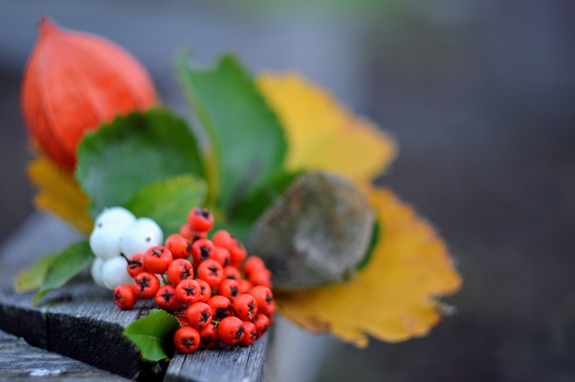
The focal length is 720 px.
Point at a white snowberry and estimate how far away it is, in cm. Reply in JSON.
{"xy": [115, 218], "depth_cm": 19.7}
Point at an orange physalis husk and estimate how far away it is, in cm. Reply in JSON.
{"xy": [78, 89], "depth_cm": 24.0}
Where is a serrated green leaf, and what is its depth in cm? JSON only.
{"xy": [234, 128], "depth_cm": 24.9}
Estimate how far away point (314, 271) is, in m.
0.216
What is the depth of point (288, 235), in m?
0.220
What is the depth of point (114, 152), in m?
0.219
